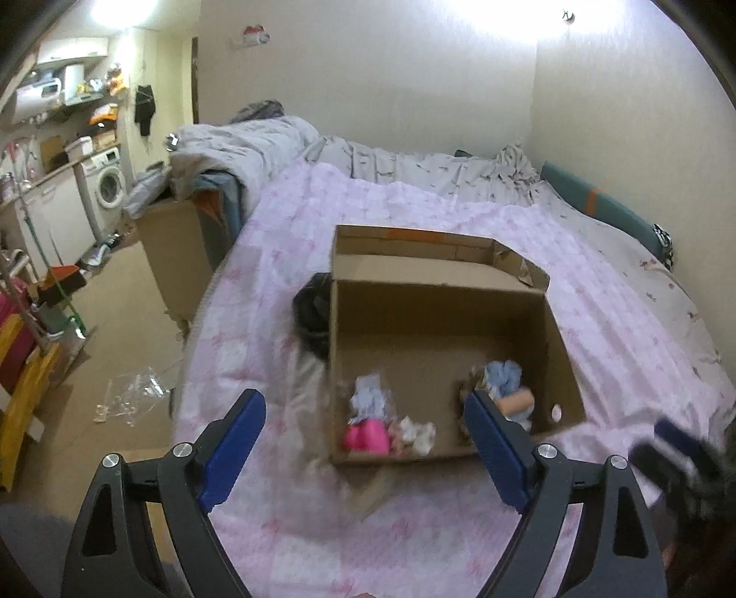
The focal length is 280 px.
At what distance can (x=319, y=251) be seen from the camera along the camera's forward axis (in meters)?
0.56

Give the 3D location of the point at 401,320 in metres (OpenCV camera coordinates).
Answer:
(0.047, 0.010, 0.366)

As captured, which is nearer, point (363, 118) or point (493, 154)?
point (363, 118)

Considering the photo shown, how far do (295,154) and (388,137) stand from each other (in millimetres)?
865

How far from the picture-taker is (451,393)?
345 millimetres

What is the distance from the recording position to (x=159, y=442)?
0.67 meters

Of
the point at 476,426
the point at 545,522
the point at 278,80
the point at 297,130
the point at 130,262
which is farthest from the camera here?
the point at 130,262

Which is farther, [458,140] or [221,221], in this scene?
[458,140]

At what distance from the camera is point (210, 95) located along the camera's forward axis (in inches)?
43.81

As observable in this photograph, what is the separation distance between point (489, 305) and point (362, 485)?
0.870 feet

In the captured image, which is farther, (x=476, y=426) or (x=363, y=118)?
(x=363, y=118)

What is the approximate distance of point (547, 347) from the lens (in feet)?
1.04

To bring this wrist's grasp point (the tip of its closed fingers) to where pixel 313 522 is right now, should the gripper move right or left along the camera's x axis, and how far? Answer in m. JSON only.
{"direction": "left", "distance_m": 0.050}

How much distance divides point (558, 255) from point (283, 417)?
0.79 m

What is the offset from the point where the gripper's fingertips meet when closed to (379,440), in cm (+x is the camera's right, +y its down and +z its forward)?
(1.5, 9.6, 14.0)

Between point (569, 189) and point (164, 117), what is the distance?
3842mm

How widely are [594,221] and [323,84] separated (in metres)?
1.55

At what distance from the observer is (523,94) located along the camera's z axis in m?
1.19

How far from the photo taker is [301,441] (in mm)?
286

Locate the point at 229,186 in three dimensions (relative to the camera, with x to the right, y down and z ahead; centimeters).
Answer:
(-25.6, -24.0, 45.4)

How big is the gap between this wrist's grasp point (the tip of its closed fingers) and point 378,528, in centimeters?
20.0

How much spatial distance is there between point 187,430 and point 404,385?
0.29 m

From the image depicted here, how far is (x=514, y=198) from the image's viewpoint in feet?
3.66

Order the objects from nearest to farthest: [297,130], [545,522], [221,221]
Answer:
[545,522] → [221,221] → [297,130]

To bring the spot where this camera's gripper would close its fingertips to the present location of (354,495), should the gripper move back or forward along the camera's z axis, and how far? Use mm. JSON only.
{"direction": "forward", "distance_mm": 115}

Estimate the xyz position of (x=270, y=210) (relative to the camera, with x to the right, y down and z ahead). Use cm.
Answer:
(-20.6, -22.4, 56.9)

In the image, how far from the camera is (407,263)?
408mm
